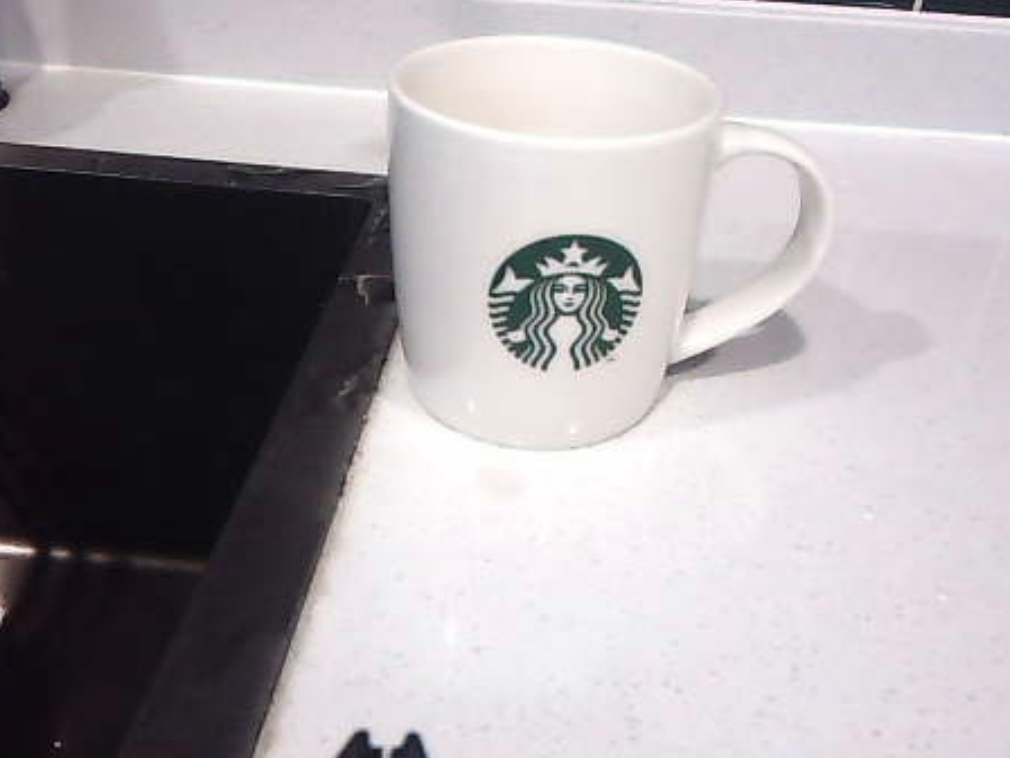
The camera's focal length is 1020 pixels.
Input: If the white mug and the white handle swapped places, would the white mug end up farther left in the picture?
a: no
b: yes
Output: a
Input: If the round green logo and the white mug were moved into a crowded drawer, which would need the smaller clear patch, the white mug or the round green logo?
a: the round green logo
b: the white mug
Output: a
Input: Someone told to hand over the right one of the white mug and the white handle, as seen in this photo, gives the white mug. Was that wrong?
a: yes
b: no
Output: a
Input: A snug case is made for the white mug and another for the round green logo. Which case should the gripper reach for to store the white mug, the smaller box or the bigger box?
a: the bigger box
b: the smaller box
Output: a
Input: If you convert top-origin pixel y to y-up coordinates using y' = height - y, which has the smaller y', the white handle or the white mug?
a: the white mug
b: the white handle
Output: b
